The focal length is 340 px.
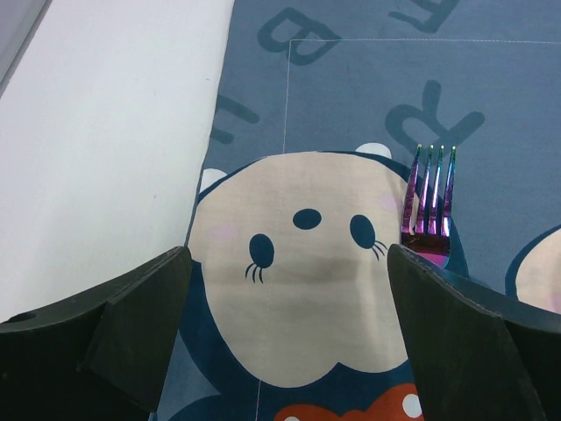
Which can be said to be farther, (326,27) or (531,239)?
(326,27)

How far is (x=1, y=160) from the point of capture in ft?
0.726

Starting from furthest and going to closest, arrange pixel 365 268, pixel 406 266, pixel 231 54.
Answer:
pixel 231 54 → pixel 365 268 → pixel 406 266

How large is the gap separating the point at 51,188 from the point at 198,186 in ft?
0.308

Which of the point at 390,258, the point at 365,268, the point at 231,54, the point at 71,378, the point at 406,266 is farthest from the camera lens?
the point at 231,54

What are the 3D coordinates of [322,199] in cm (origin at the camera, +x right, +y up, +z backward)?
(2.1, 0.7, -19.6)

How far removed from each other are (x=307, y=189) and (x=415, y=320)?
10.2cm

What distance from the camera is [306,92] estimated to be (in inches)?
9.03

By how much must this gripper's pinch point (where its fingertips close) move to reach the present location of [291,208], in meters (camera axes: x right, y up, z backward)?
(0.003, 0.021, -0.045)

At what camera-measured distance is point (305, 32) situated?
0.252 m

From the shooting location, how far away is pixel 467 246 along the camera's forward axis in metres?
0.182

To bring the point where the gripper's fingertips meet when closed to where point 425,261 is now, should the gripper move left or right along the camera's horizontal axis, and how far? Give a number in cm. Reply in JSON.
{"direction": "right", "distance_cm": 4.9}

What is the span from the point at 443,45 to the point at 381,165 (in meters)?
0.112

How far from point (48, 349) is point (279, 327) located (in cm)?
11.8

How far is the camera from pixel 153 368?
0.112m

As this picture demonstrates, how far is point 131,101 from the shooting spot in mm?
235

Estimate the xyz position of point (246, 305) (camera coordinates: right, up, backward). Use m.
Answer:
(-0.019, -0.048, -0.174)

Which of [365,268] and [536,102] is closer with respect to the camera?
[365,268]

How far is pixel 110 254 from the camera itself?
191 mm

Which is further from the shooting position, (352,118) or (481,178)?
(352,118)

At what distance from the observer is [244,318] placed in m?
0.172

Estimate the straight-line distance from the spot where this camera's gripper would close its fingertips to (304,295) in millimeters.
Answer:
36

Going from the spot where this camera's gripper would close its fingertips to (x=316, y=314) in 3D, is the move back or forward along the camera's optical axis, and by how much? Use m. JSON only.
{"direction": "forward", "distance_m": 0.022}

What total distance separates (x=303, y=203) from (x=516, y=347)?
0.139 m

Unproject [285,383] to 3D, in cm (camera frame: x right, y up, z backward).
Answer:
(0.0, -8.1, -15.9)

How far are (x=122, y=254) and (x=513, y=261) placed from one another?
211 mm

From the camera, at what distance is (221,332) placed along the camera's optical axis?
0.169 metres
